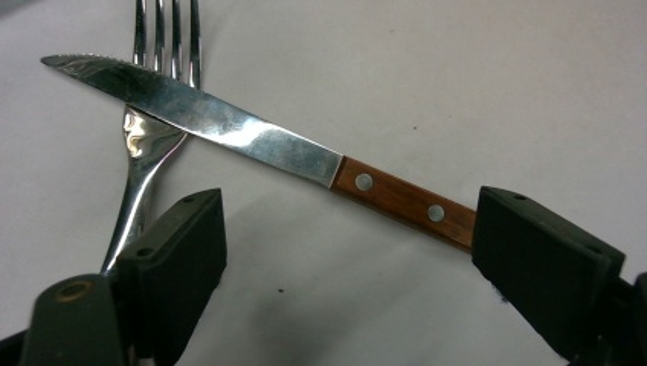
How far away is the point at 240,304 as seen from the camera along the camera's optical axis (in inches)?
4.49

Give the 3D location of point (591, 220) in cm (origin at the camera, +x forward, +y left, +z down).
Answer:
(13.2, -10.8, 1.5)

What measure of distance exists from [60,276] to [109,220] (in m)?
0.023

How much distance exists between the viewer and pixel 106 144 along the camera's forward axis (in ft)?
0.378

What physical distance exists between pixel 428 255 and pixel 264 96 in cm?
8.5

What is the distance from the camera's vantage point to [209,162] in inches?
4.66

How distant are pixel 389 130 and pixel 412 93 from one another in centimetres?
1.8

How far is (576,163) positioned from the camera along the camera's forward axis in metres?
0.135

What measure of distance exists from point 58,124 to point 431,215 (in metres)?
0.132

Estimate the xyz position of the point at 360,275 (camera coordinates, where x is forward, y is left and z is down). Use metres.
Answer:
(0.120, -0.014, 0.033)

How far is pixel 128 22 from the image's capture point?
121mm

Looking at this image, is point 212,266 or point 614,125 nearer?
point 212,266

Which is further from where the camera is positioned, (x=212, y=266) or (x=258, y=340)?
(x=258, y=340)

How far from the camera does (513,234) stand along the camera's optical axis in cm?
7.8

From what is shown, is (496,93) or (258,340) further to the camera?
(496,93)

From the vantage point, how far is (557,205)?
13.2cm

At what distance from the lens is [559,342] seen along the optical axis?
68 millimetres
